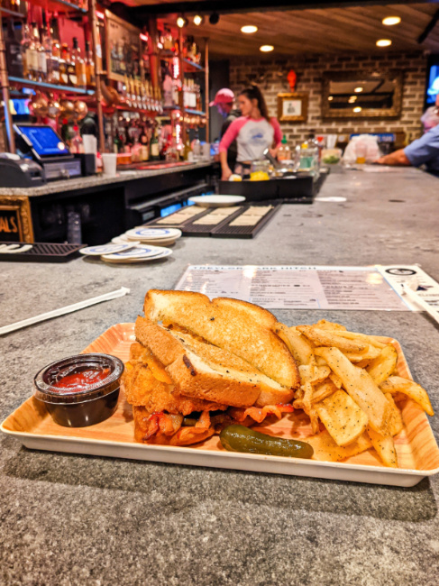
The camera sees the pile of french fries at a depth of 47 centimeters.
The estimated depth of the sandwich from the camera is 45 centimeters.
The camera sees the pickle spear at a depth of 44 centimeters.
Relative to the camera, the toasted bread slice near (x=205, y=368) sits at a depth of 45 centimeters.
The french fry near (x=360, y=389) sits 47 centimeters from the camera.
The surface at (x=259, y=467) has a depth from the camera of 44 centimeters.
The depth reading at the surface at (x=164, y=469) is 45 centimeters.
